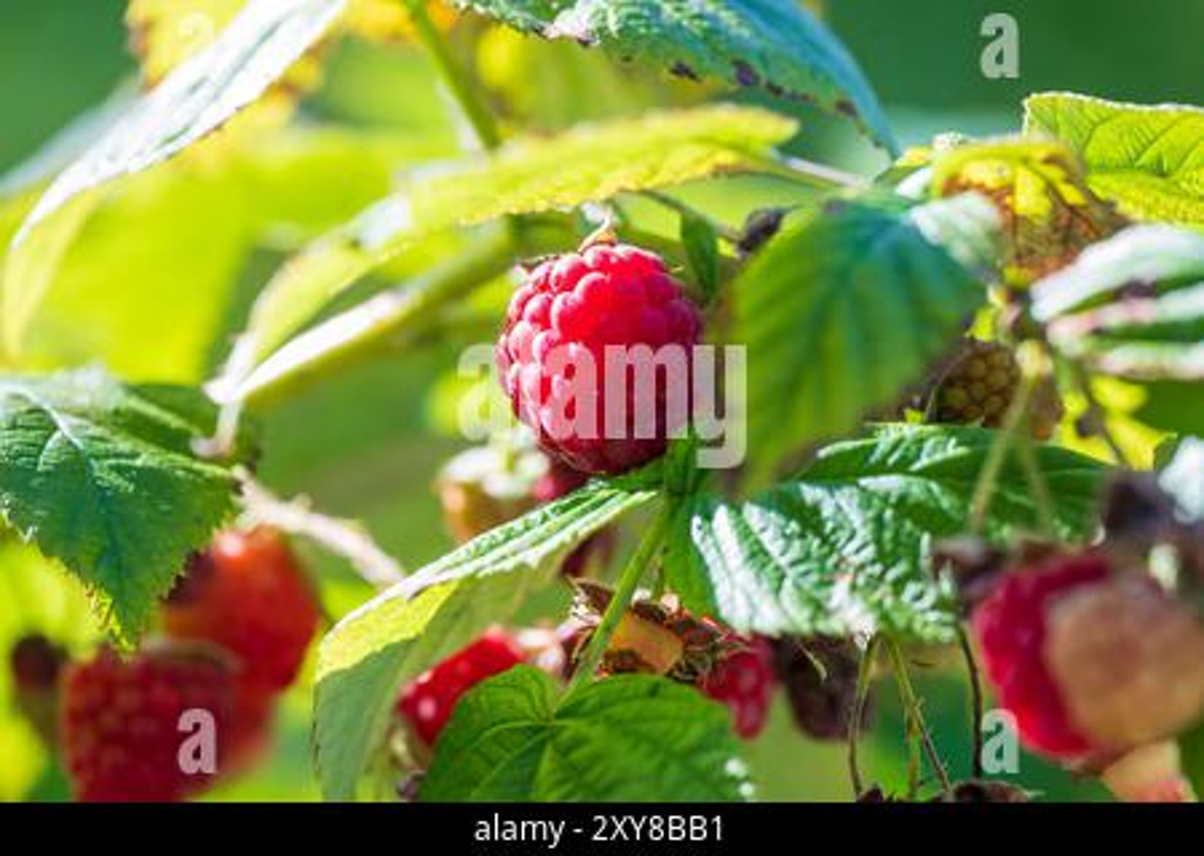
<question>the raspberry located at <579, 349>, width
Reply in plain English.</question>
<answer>The raspberry located at <579, 349> measures 1.8cm across.</answer>
